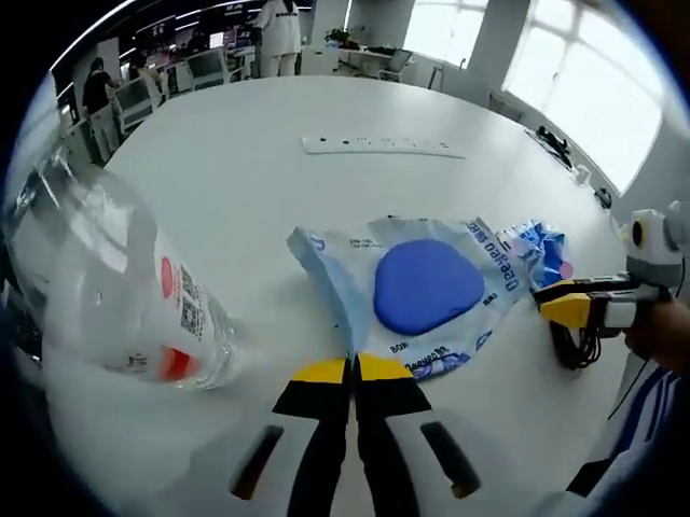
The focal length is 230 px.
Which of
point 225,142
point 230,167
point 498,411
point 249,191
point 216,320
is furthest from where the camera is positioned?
point 225,142

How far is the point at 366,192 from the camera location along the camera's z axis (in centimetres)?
24.7

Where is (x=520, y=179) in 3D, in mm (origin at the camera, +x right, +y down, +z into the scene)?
(373, -169, 380)

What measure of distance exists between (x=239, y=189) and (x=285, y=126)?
17.3cm

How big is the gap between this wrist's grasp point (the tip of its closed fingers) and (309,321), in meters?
0.043

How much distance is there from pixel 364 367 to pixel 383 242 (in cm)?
10.2

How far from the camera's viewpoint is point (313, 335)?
0.497ft

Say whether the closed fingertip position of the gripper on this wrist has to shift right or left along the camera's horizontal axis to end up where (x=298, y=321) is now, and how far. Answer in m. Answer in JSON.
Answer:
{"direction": "left", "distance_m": 0.036}

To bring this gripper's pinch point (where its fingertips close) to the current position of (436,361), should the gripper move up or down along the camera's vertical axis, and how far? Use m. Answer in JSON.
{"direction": "down", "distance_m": 0.024}

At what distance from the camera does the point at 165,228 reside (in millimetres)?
179

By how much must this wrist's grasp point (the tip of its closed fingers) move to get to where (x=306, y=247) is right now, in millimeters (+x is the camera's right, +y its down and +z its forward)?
(-26, -56, 17)

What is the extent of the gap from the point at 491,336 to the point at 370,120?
408 millimetres

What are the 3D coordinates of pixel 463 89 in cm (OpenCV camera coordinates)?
(75.1, -112.1, 109.1)

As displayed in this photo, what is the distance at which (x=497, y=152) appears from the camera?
17.38 inches

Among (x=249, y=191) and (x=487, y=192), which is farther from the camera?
(x=487, y=192)

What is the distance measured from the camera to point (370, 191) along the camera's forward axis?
0.249m

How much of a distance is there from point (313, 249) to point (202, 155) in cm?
26.9

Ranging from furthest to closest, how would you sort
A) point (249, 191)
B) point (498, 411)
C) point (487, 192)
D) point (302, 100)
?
1. point (302, 100)
2. point (487, 192)
3. point (249, 191)
4. point (498, 411)

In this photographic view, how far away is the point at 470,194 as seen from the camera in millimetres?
287

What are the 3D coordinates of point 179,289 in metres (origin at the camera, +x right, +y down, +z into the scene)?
(-0.060, 0.012, 0.062)

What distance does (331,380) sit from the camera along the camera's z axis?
8.8 centimetres

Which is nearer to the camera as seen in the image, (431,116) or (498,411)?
(498,411)

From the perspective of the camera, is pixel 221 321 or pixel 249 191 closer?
pixel 221 321

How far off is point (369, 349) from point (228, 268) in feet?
0.422

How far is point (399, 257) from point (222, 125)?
392mm

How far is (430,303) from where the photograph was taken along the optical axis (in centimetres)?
16.1

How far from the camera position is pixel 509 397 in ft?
0.440
